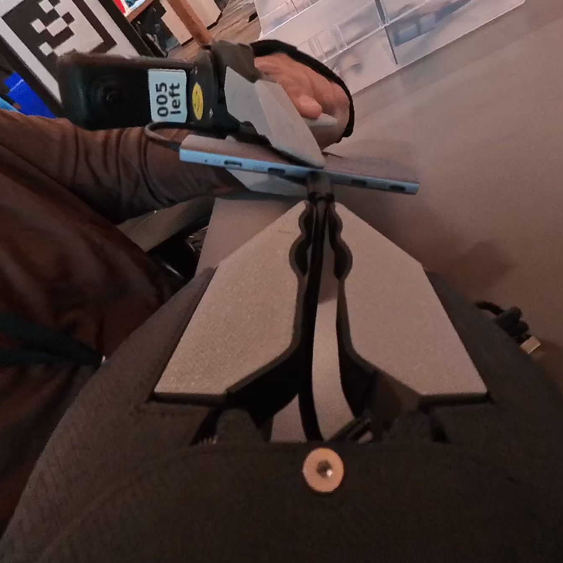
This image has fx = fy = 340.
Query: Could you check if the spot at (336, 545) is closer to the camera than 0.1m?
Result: yes
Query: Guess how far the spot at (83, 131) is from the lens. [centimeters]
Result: 42.3cm
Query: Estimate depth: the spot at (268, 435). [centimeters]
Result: 21.1cm
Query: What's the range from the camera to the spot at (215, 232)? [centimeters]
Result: 36.2cm
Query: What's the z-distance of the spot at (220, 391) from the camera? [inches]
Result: 2.7in
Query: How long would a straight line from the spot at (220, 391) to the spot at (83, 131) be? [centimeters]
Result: 46.7cm
